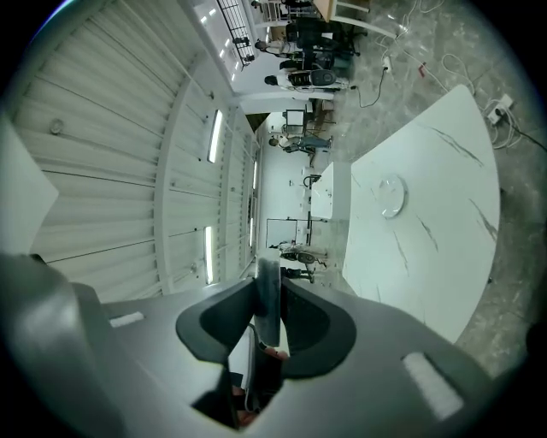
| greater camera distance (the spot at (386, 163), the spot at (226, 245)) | the spot at (226, 245) |
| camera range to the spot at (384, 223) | 0.46m |
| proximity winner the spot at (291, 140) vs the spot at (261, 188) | the spot at (291, 140) |
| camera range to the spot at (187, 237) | 2.37m |
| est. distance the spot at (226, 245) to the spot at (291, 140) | 3.65m |
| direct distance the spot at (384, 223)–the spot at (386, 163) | 0.26m |
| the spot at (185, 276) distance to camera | 2.24m |
